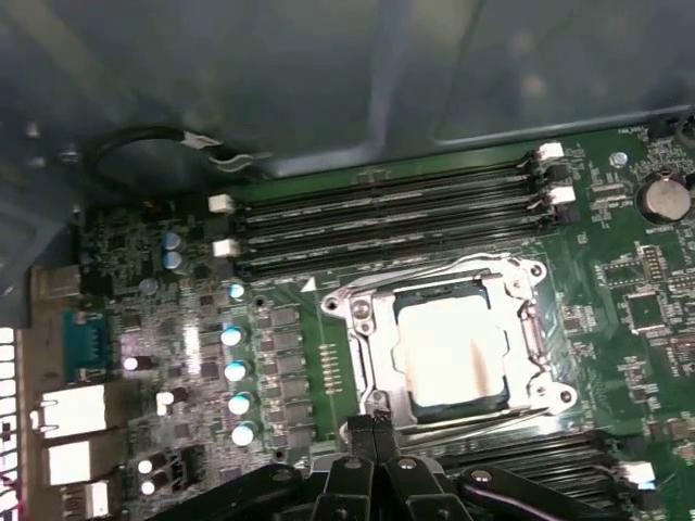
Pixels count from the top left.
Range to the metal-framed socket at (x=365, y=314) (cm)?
18.8 centimeters
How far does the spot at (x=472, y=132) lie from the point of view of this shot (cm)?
19.5 centimeters
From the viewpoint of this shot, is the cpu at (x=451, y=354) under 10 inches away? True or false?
true
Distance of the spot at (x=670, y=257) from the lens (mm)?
197 millimeters
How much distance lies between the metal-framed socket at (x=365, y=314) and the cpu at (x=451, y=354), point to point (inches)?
1.6 inches
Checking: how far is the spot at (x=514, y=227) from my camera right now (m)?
0.197 meters
